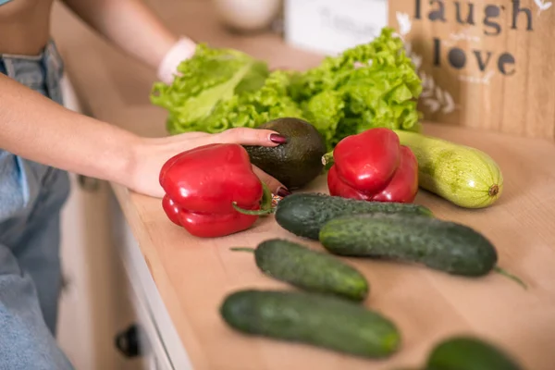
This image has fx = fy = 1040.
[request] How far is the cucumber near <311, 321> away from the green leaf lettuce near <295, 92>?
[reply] 39.7 centimeters.
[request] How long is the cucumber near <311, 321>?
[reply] 13.0 centimeters.
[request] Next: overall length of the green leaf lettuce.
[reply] 27.3 centimeters.
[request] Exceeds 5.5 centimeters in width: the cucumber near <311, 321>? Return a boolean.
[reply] False
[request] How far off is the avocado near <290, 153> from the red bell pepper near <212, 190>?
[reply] 9.7 centimeters.
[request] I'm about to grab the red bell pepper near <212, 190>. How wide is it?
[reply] 8.0 centimeters.
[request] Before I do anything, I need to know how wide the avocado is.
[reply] 7.1 centimeters.
